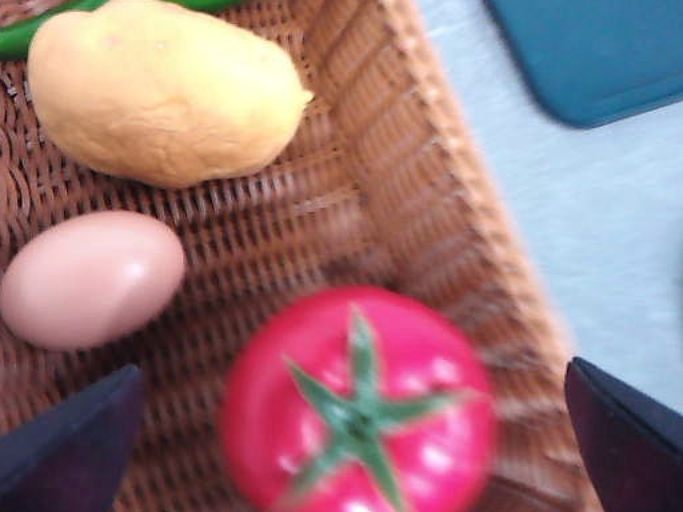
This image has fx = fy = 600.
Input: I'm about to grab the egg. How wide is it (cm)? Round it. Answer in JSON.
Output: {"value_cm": 4}
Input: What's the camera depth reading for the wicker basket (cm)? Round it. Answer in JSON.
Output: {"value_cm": 22}
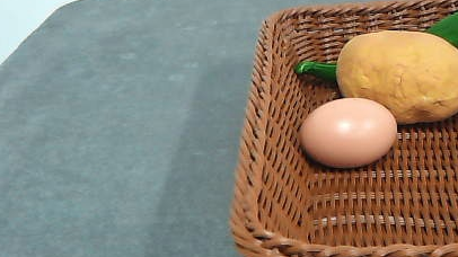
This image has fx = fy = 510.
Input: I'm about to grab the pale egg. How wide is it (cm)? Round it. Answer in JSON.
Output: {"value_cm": 6}
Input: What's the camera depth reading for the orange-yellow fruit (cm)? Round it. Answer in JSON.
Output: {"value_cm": 33}
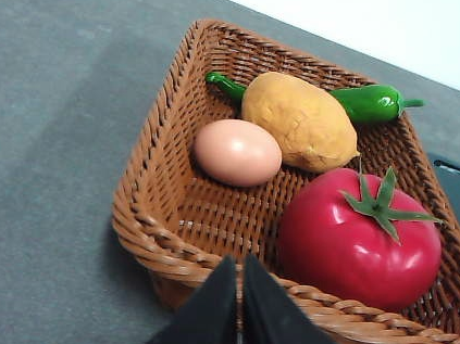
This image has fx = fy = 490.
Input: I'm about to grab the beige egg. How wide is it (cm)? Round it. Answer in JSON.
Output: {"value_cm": 6}
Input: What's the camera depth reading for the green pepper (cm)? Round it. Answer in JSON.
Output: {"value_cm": 40}
